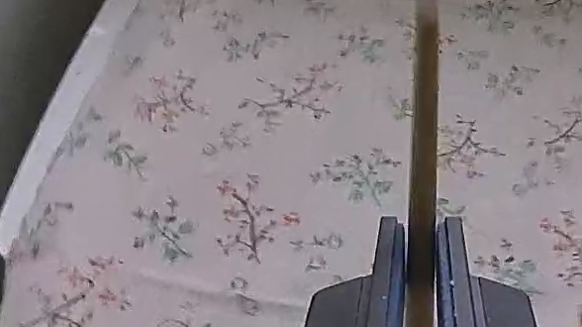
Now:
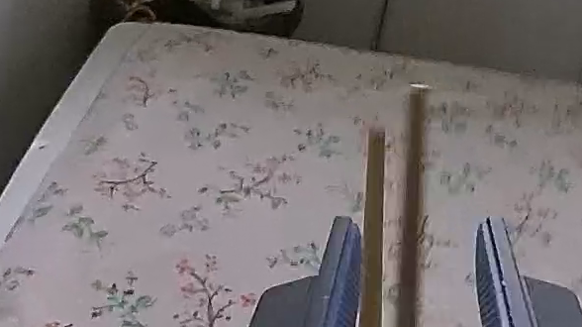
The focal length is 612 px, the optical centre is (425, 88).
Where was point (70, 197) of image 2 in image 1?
[108, 123]
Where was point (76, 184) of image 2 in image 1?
[114, 109]
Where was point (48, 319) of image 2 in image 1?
[90, 254]
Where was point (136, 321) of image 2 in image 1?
[178, 249]
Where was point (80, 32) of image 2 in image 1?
out of view
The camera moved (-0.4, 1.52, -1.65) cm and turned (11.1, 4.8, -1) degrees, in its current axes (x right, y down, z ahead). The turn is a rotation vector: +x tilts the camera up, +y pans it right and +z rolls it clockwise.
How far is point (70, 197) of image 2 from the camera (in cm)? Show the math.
In image 1: (108, 123)
Lens distortion: too large to triangulate
Depth by eye ≈ 35.4 cm
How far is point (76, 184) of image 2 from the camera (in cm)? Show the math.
In image 1: (114, 109)
Lens distortion: too large to triangulate
Depth by eye ≈ 36.6 cm
